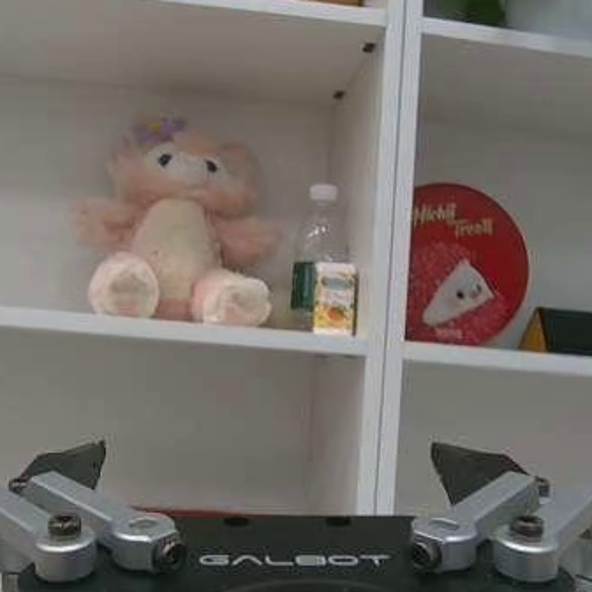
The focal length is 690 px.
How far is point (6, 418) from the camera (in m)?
0.881
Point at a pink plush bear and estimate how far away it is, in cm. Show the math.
Location: (177, 229)
Endpoints: (78, 211), (276, 227)
Apparent size = sqrt((276 - 78)^2 + (227 - 211)^2) = 199 px
Physical size: about 23.5 cm
Depth = focal length * physical size / apparent size = 690 * 23.5 / 199 = 81.5 cm
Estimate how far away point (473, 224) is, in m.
0.888
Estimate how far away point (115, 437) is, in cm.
89.0
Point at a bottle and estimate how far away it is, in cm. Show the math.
Location: (321, 244)
Endpoints: (296, 254), (345, 260)
Apparent size = sqrt((345 - 296)^2 + (260 - 254)^2) = 49 px
Physical size: about 5.7 cm
Depth = focal length * physical size / apparent size = 690 * 5.7 / 49 = 80.3 cm
